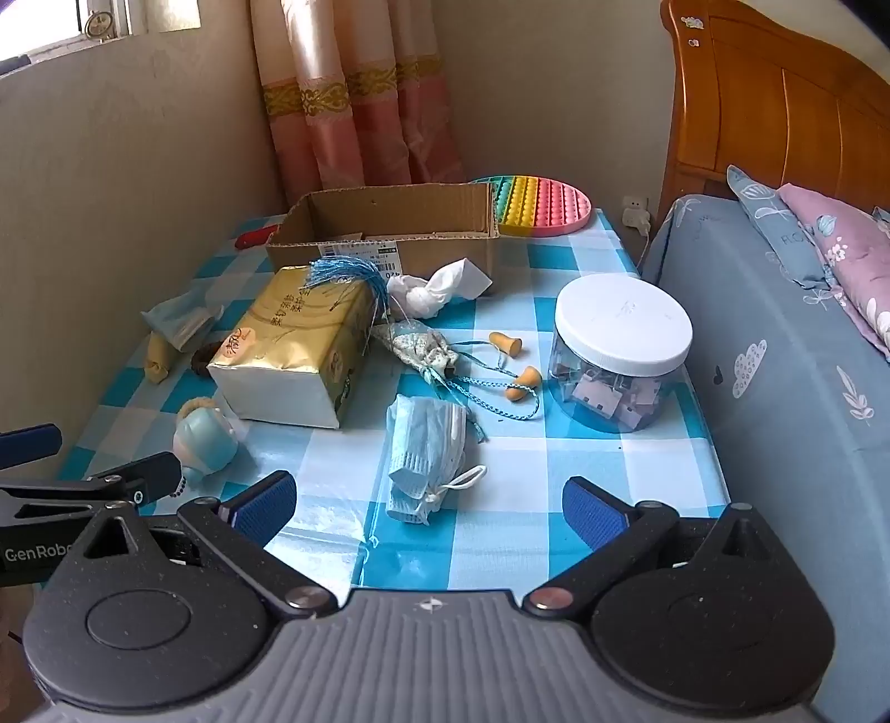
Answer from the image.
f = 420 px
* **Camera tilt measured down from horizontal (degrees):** 44
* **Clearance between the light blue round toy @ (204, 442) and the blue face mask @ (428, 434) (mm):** 107
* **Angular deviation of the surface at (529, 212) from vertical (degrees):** 88
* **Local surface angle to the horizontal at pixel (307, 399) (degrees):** 88
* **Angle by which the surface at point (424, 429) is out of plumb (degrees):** 58
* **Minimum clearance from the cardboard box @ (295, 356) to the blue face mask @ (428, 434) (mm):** 37
